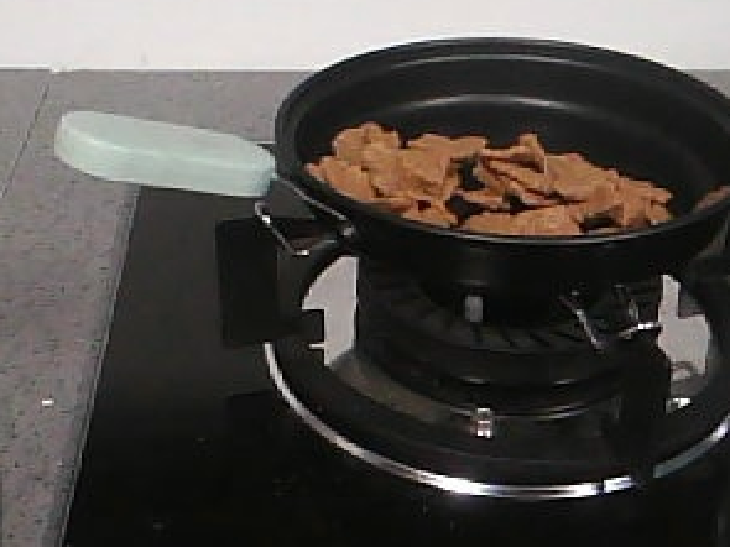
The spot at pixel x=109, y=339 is 0mm above the counter.
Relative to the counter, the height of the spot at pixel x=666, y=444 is 16mm.
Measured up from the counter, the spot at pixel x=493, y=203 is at 73mm.
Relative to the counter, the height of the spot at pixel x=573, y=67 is 84mm.
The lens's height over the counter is 270mm.
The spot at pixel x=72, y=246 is 0mm above the counter.
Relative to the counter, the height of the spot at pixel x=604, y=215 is 74mm.
